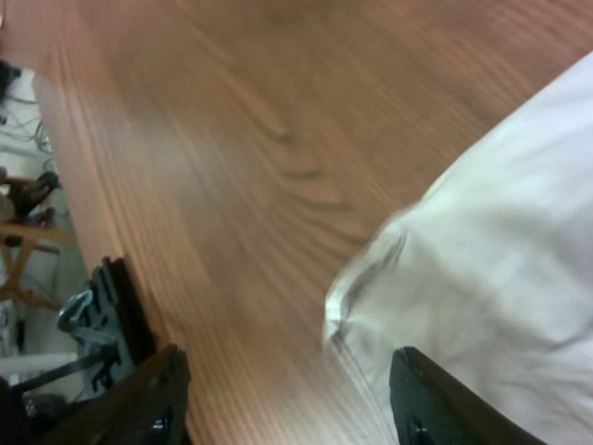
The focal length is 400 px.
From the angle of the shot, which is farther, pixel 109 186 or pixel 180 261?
pixel 109 186

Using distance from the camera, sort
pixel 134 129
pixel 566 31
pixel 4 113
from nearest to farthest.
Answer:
pixel 566 31
pixel 134 129
pixel 4 113

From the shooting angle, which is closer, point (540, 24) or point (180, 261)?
point (540, 24)

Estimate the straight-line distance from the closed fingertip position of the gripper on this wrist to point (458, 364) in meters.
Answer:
0.14

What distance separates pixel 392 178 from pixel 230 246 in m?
0.13

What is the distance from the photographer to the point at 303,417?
0.795 feet

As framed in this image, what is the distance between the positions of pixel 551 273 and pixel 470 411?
146mm

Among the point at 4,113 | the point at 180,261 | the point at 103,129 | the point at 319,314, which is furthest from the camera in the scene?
the point at 4,113

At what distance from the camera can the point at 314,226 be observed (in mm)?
258

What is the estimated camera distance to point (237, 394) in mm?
273

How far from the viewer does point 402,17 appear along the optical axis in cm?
24.3

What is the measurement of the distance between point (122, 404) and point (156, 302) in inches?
11.49

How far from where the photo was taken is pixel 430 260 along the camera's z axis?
213 mm

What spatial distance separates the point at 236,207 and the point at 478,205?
168 millimetres

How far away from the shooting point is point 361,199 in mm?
242

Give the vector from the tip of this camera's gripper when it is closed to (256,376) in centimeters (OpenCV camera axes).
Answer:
(-2.5, 6.8, 17.2)

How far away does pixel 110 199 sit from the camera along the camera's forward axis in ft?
1.32

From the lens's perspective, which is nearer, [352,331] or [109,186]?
[352,331]

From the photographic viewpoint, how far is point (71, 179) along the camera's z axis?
461 mm

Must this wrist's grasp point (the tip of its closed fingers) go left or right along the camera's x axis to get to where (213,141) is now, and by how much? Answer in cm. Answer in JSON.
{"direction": "left", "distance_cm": 6.6}

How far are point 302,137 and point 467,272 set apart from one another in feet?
0.45

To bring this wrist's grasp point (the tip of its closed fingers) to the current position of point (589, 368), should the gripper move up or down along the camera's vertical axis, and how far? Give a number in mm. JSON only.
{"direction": "down", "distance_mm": 26}

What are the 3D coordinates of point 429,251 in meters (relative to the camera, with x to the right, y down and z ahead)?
(0.070, 0.015, 0.214)

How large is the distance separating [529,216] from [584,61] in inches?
2.98

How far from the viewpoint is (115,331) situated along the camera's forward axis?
32.0 centimetres

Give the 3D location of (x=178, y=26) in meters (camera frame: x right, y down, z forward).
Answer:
(-0.113, -0.188, 0.380)

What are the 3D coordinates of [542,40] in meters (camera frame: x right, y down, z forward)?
(0.121, -0.089, 0.197)
